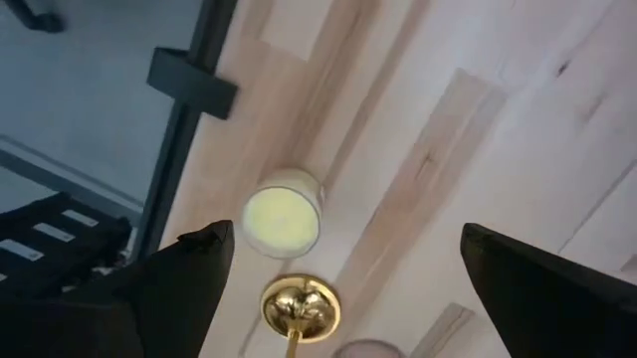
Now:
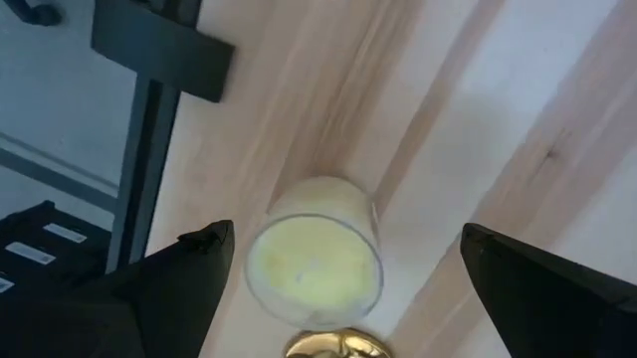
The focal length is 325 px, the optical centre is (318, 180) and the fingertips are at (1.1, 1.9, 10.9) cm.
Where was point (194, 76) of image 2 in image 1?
[211, 103]
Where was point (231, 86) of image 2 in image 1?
[234, 110]
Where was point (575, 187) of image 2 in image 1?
[444, 180]
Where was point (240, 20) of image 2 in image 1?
[242, 71]
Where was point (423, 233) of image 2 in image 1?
[354, 206]
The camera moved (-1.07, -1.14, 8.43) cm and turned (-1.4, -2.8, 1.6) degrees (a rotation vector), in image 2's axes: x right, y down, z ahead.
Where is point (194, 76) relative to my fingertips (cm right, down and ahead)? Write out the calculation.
Same point in image 1: (211, 103)
Lens distortion: small
Without the rotation = (211, 103) rotated by (1.4, 2.8, -1.6) degrees = (226, 99)
Disparity in x = 226 - 194 = 32 px
Pixels from centre = 226 - 318 = -92 px
Depth = (focal length · move right - pixels from centre · move ahead) / disparity = (325 · (-1.07) - (-92) · 8.43) / 32 = (-347.75 - (-775.56)) / 32 = 427.81 / 32 = 13.4 cm
Right of the camera = (x - centre x) · depth / focal length = (194 - 318) · 13.4 / 325 = -5.1 cm
Down from the camera = (y - centre y) · depth / focal length = (76 - 180) · 13.4 / 325 = -4.3 cm
Offset = (right, down, depth) - fingertips = (-5.1, -4.3, 13.4) - (1.1, 1.9, 10.9) = (-6.2, -6.2, 2.5) cm
Would the fingertips close on that exact spot? no
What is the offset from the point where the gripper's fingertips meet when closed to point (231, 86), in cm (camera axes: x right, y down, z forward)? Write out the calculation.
Same point in image 1: (234, 110)
Lens distortion: small
Without the rotation = (234, 110) rotated by (1.4, 2.8, -1.6) degrees = (248, 105)
Disparity in y = 105 - 86 = 19 px
Pixels from centre = 105 - 180 = -75 px
Depth = (focal length · move down - pixels from centre · move ahead) / disparity = (325 · (-1.14) - (-75) · 8.43) / 19 = (-370.5 - (-632.25)) / 19 = 261.75 / 19 = 13.8 cm
Right of the camera = (x - centre x) · depth / focal length = (231 - 318) · 13.8 / 325 = -3.7 cm
Down from the camera = (y - centre y) · depth / focal length = (86 - 180) · 13.8 / 325 = -4.0 cm
Offset = (right, down, depth) - fingertips = (-3.7, -4.0, 13.8) - (1.1, 1.9, 10.9) = (-4.8, -5.9, 2.9) cm
Would the fingertips close on that exact spot? no
